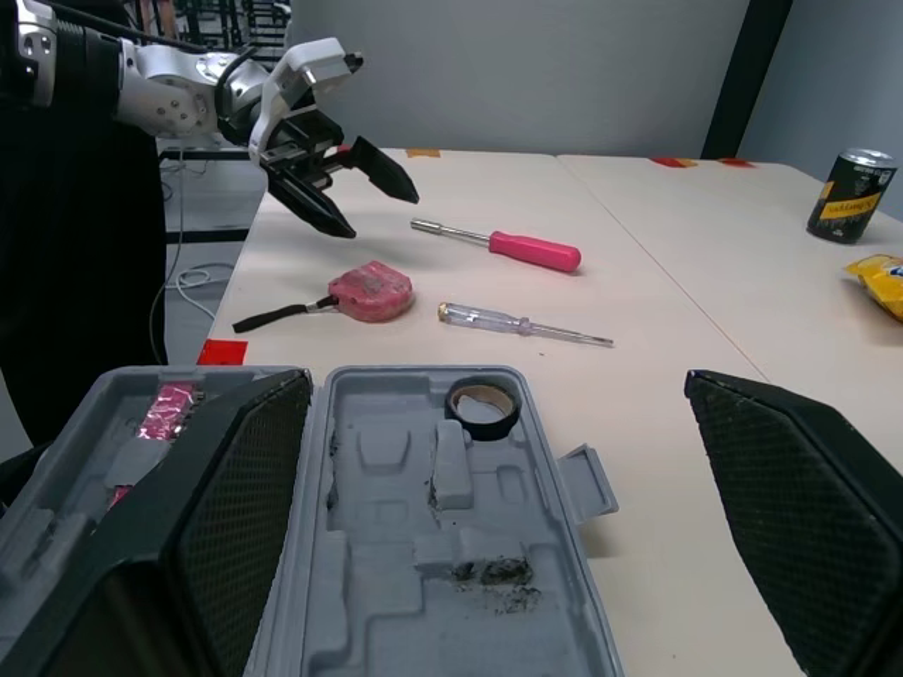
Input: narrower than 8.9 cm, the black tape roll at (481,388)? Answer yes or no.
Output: Yes.
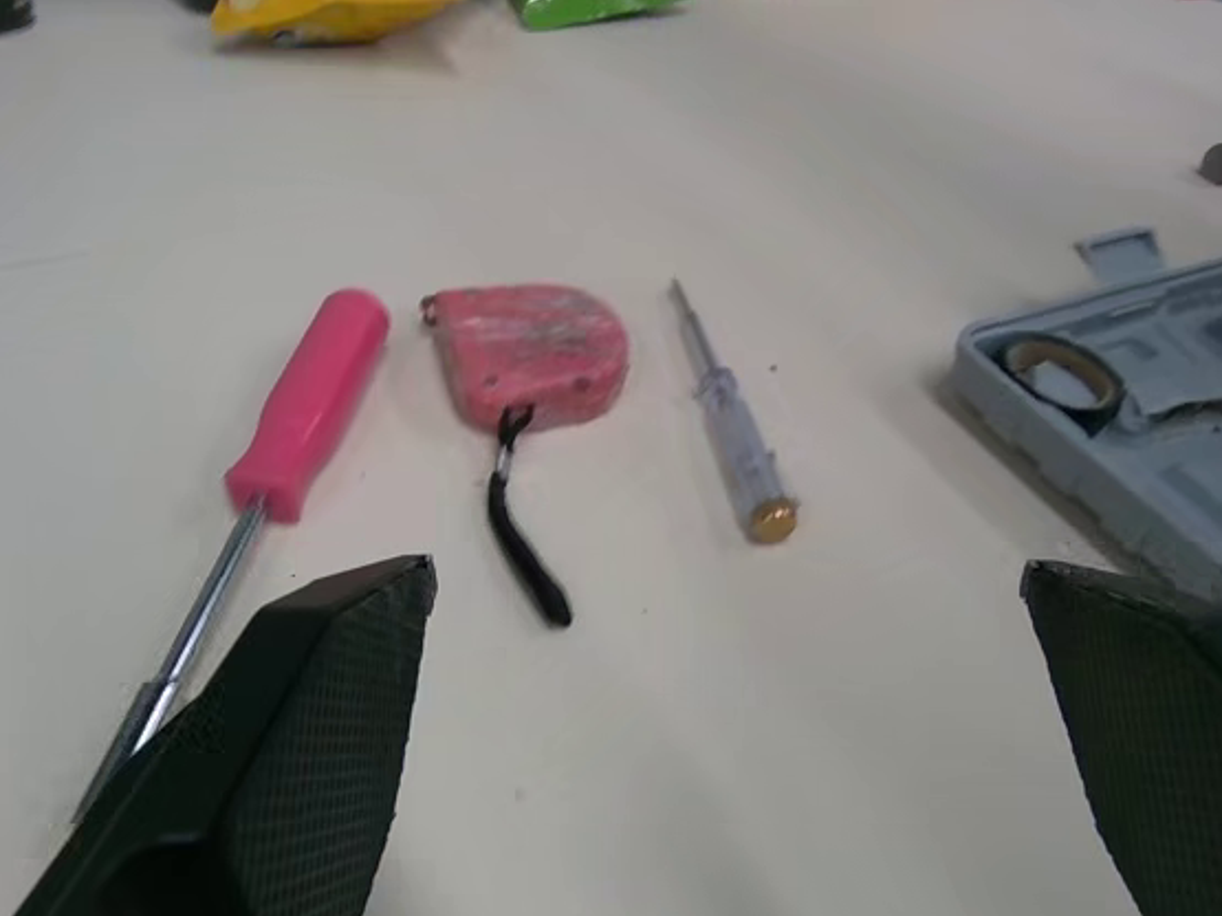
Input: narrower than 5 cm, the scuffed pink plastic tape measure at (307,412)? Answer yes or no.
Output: Yes.
